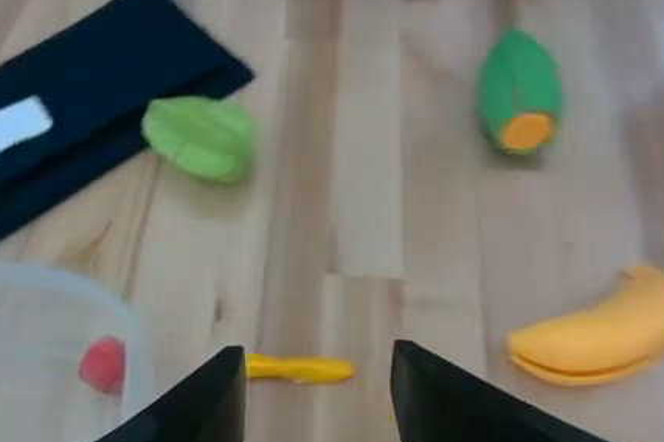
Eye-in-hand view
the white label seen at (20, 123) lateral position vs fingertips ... Left 7.2 inches.
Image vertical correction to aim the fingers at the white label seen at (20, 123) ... Up.
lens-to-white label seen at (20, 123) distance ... 13.5 inches.
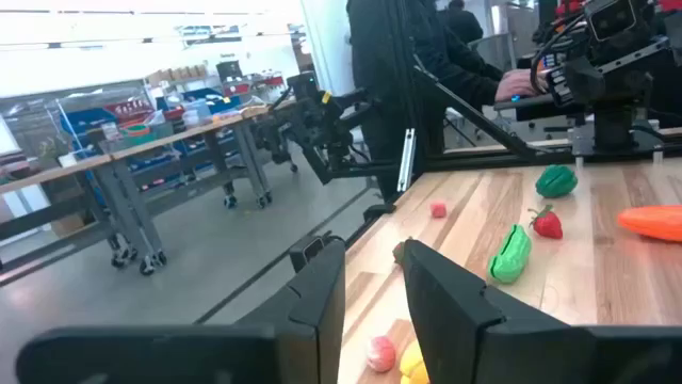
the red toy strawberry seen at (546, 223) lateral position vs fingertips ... Right 9.8 inches.
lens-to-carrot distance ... 14.8 inches.
